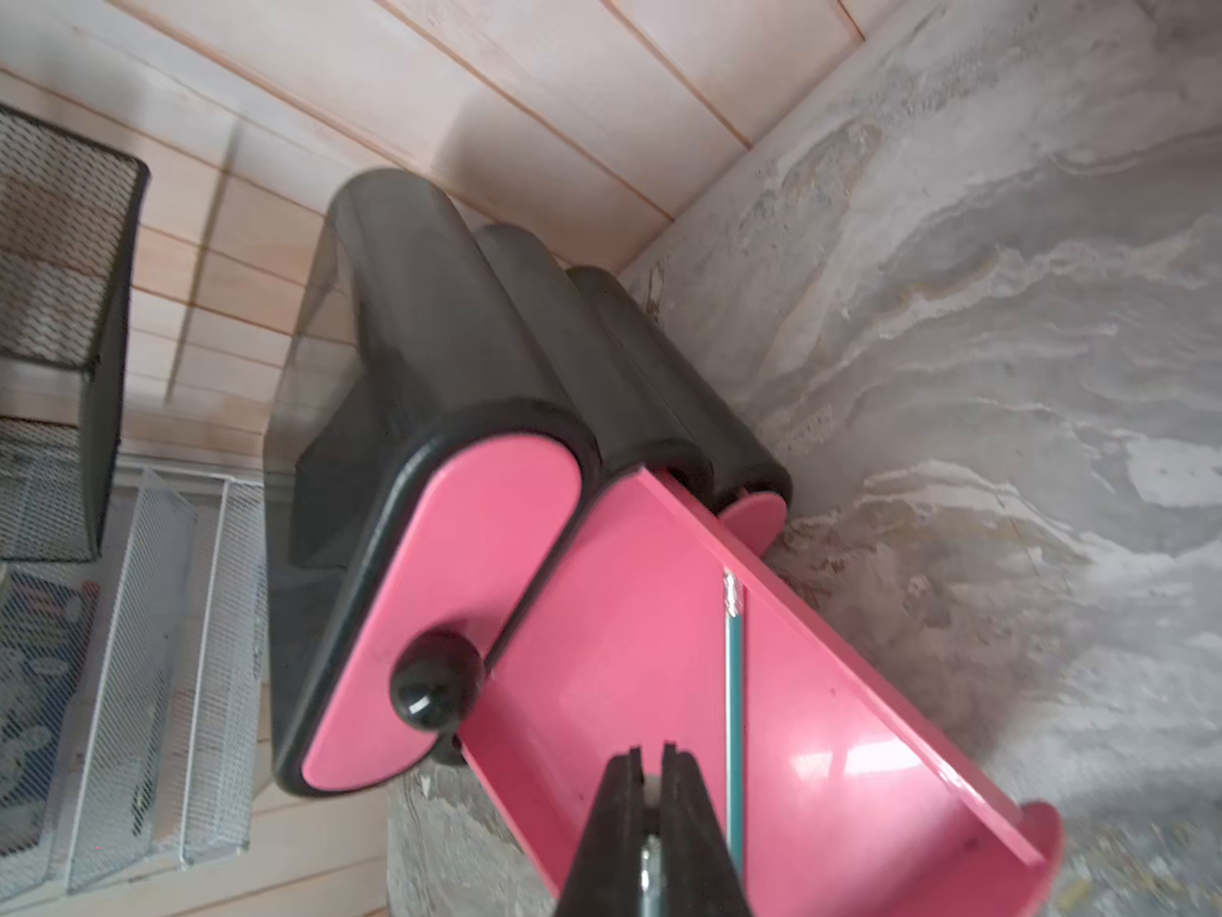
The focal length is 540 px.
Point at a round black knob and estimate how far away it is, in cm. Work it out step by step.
Pixel: (438, 676)
Endpoints: (399, 662), (474, 699)
Size in the image = sqrt((474 - 399)^2 + (699 - 662)^2) = 84 px
Real size ≈ 2.8 cm
Distance = focal length * real size / size in the image = 540 * 2.8 / 84 = 18.0 cm
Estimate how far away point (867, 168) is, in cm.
26.4
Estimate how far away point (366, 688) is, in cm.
19.3
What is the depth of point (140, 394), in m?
0.500
